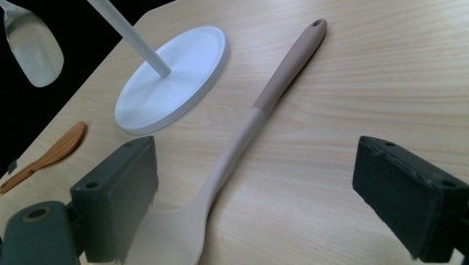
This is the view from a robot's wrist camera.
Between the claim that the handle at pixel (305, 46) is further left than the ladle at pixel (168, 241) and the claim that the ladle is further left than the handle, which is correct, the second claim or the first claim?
The second claim.
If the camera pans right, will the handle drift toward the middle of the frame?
Yes.
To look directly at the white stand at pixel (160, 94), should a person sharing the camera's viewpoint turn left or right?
Left.
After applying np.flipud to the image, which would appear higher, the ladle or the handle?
The ladle.
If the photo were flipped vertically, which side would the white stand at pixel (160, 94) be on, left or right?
Left.
